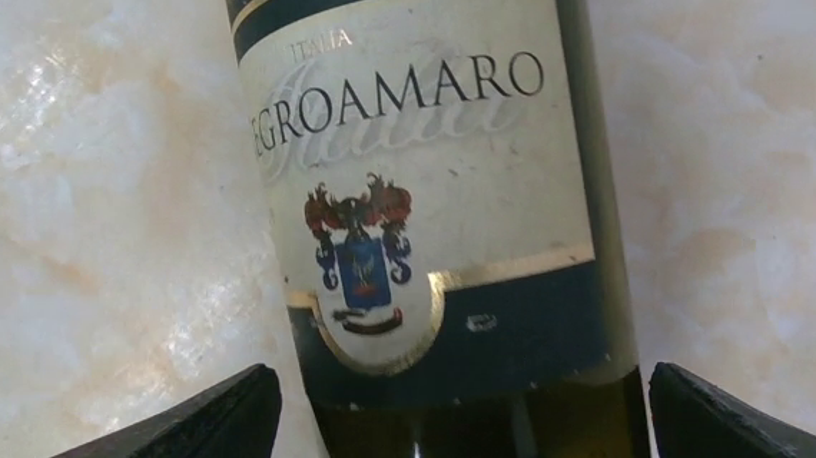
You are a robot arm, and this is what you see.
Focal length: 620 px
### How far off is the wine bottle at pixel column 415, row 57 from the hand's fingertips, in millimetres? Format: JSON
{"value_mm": 76}

